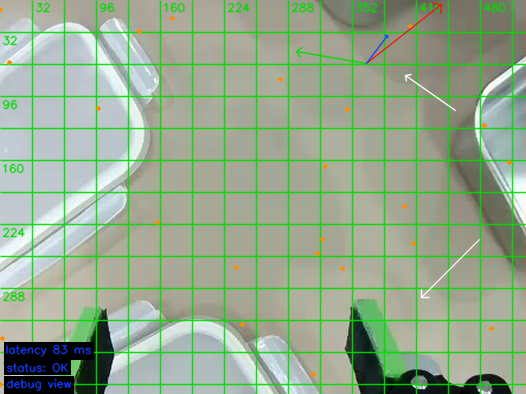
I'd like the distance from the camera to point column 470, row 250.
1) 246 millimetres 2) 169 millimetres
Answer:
1
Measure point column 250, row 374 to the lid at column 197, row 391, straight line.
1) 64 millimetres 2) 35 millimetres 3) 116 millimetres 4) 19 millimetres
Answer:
2
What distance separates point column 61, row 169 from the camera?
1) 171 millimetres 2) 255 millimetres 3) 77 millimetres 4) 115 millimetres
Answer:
2
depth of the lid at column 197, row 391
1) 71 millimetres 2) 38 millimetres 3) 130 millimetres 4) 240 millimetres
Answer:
4
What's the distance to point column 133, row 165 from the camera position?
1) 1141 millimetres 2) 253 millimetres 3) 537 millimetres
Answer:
2
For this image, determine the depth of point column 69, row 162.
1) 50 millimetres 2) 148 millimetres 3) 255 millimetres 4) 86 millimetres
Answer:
3
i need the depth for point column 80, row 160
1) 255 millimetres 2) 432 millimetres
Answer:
1
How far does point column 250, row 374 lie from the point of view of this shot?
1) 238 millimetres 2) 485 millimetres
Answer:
1
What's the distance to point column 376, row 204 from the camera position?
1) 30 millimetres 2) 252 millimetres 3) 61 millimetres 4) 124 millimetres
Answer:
2
